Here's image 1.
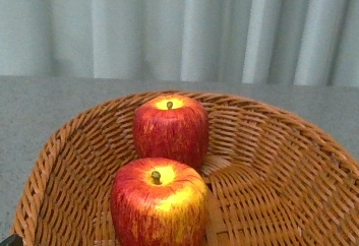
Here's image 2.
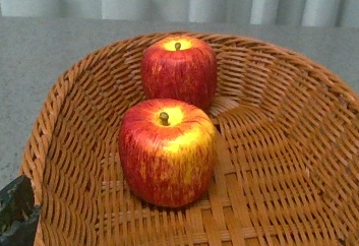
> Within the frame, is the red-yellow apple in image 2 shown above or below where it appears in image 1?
Above.
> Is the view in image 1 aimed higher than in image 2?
Yes.
